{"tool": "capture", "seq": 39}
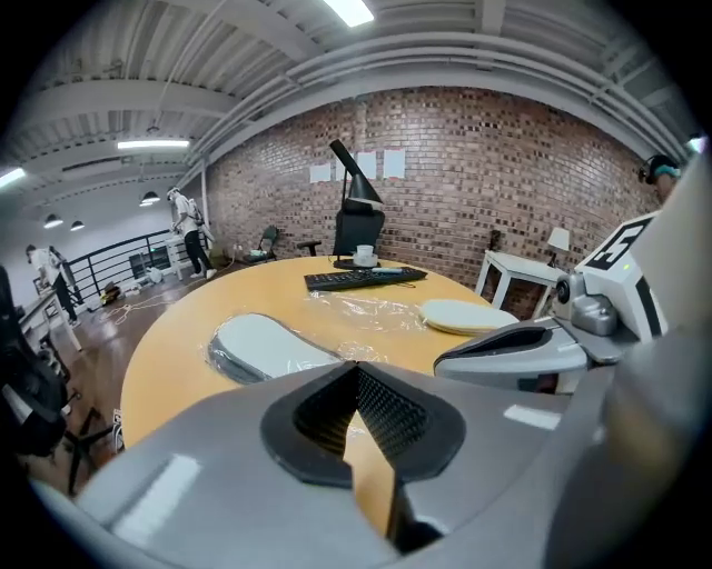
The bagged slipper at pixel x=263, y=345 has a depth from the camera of 0.248m.
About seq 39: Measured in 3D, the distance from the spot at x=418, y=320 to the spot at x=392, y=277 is 0.215m.
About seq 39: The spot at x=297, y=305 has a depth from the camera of 0.432m.
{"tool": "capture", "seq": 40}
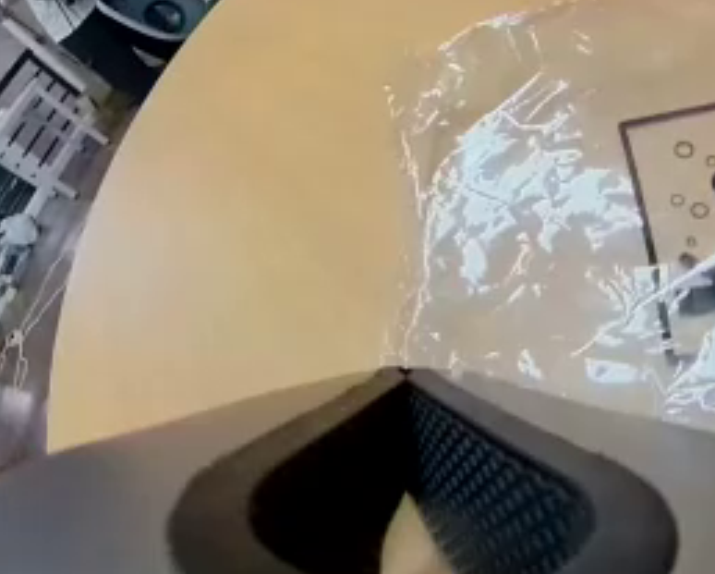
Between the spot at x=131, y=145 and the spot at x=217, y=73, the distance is 0.127m.
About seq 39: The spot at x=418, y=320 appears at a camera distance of 0.380m.
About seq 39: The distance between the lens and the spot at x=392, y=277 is 0.563m.
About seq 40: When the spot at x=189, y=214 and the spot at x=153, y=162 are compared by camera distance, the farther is the spot at x=153, y=162.
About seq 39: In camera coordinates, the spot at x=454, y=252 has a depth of 1.541m.
